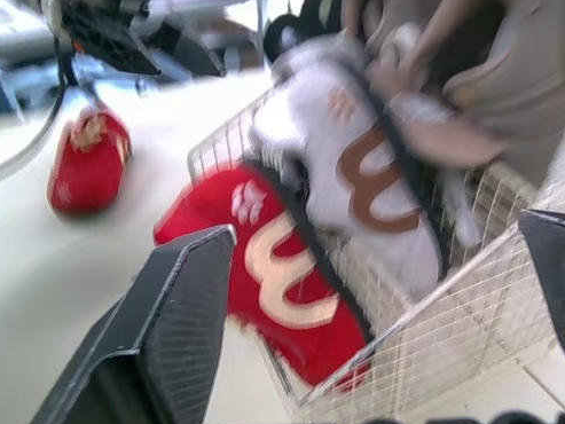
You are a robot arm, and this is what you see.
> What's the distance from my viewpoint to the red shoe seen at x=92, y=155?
approximately 49.0cm
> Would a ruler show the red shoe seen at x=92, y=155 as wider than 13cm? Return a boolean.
false
